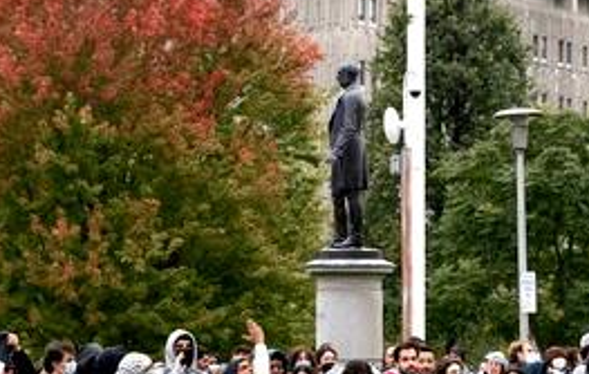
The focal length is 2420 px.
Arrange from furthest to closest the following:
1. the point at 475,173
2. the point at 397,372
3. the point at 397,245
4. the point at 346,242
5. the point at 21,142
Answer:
the point at 397,245, the point at 475,173, the point at 21,142, the point at 346,242, the point at 397,372

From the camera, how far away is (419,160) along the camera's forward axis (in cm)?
3222

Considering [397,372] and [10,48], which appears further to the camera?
[10,48]

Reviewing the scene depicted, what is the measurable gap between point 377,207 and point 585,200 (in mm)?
13336

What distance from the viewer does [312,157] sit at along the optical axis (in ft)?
146

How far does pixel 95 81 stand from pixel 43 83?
3.59 ft

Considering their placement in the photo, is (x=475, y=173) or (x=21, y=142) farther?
(x=475, y=173)

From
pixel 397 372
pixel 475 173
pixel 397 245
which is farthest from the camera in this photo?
pixel 397 245

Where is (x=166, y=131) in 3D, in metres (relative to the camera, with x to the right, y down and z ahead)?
(-2.06, -0.90, 39.23)

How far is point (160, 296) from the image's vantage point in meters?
40.3

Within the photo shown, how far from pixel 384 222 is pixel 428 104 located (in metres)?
7.33

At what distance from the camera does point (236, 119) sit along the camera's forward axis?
42.1 m

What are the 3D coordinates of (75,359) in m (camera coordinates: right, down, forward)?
(-2.04, 1.61, 22.66)

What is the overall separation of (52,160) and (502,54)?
3090 centimetres

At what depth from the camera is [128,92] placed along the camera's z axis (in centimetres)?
3985

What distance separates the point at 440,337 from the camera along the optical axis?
5320cm

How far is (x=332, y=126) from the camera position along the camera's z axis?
2834cm

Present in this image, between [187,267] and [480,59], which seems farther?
[480,59]

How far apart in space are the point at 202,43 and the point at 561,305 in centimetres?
1156

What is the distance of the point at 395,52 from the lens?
67.4 meters

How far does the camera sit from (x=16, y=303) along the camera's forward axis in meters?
39.5

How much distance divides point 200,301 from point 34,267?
120 inches

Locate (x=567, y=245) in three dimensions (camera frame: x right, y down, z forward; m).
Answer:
(5.63, 1.20, 49.80)
